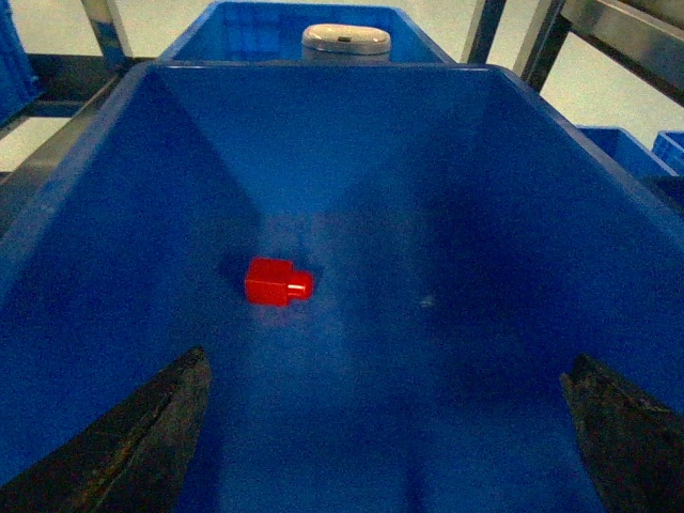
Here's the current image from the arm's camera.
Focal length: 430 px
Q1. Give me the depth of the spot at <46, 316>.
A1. About 20.5 centimeters

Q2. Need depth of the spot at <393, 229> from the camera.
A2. About 49.6 centimeters

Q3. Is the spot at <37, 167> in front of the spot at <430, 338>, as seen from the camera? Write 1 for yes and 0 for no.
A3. 0

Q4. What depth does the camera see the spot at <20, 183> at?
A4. About 49.4 centimeters

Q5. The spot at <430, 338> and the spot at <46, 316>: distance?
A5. About 28.9 centimeters

